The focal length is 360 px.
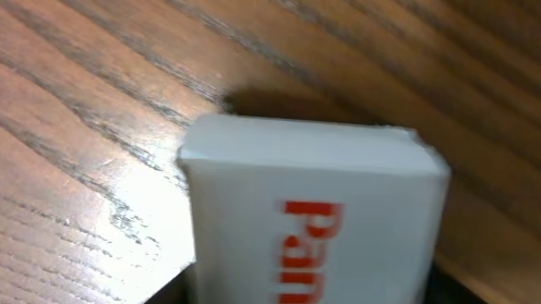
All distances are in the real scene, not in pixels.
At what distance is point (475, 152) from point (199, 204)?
0.067 metres

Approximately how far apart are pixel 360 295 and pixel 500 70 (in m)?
0.061

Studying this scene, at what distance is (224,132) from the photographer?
75mm

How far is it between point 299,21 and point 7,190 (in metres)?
0.089

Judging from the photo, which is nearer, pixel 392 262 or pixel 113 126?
pixel 392 262

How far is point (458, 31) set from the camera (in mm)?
78

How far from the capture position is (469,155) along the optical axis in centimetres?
8.4

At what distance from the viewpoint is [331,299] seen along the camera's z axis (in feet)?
0.242

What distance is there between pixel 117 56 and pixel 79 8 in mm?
13

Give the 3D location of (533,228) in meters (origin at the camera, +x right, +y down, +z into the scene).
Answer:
(0.069, 0.020, 0.087)

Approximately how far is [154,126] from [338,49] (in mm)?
49

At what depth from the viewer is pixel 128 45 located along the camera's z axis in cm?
8.7

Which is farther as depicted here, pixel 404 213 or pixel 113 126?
pixel 113 126

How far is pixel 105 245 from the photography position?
0.101m

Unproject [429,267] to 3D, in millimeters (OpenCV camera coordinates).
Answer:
(37, 27, 79)

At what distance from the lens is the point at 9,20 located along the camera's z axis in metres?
0.089

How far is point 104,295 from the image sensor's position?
0.105 meters

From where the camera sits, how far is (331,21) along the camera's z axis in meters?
0.081

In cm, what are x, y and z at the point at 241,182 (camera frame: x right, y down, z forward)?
(-0.5, 0.6, 6.8)
